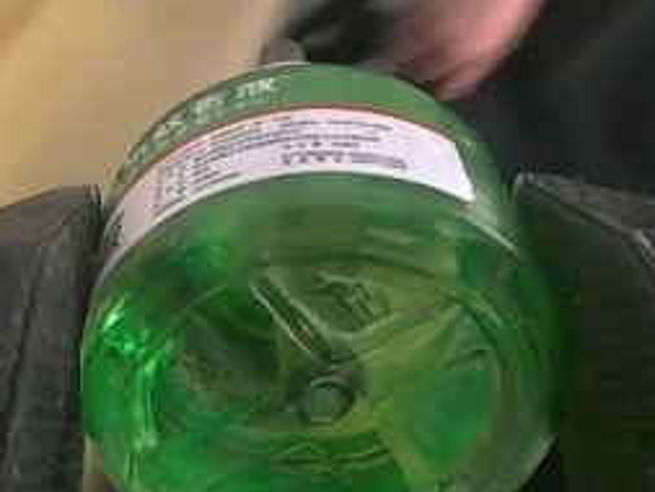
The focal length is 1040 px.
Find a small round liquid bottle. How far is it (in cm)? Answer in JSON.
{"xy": [311, 327], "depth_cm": 8.3}
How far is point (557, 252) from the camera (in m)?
0.09
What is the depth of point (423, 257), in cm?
8.0
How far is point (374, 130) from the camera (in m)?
0.09
